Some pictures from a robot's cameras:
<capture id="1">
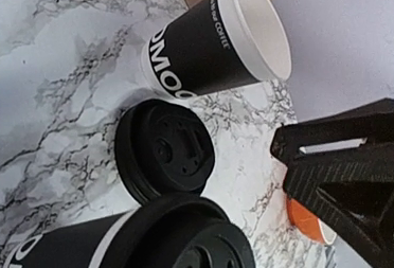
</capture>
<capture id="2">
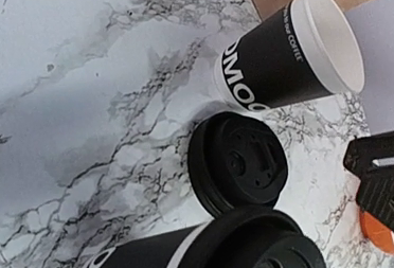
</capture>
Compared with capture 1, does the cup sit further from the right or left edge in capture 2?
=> Left
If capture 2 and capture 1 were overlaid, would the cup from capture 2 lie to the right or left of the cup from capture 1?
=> Right
